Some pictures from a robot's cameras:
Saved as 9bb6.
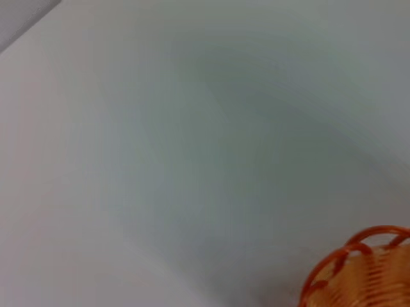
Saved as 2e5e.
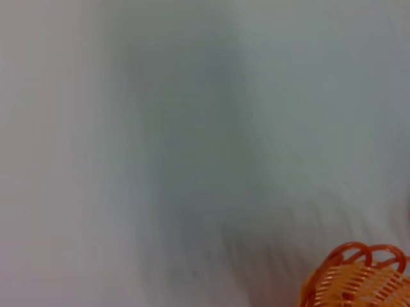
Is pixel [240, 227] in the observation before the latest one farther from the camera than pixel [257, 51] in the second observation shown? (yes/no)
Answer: No.
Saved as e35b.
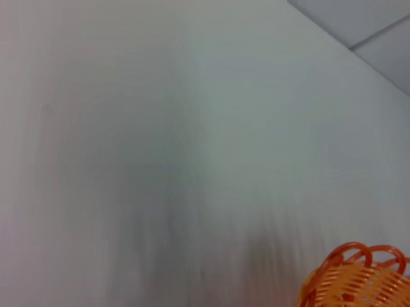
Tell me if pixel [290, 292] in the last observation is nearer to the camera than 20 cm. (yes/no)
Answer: No.
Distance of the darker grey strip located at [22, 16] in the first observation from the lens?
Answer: Roughly 29 cm.
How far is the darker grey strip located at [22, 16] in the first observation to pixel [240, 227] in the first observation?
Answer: Roughly 22 cm.
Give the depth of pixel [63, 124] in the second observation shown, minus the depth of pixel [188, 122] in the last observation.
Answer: -5 cm.
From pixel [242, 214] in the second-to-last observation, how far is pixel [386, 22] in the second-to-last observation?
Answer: Roughly 28 cm.
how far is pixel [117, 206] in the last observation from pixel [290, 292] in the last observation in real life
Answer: Roughly 14 cm.
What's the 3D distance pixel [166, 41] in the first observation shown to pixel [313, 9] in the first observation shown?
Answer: Roughly 11 cm.
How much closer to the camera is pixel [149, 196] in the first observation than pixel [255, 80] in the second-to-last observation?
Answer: 4 cm.
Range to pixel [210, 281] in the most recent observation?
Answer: Roughly 22 cm.
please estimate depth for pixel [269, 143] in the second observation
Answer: Roughly 27 cm.
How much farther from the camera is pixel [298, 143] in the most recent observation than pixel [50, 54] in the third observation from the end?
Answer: 5 cm.
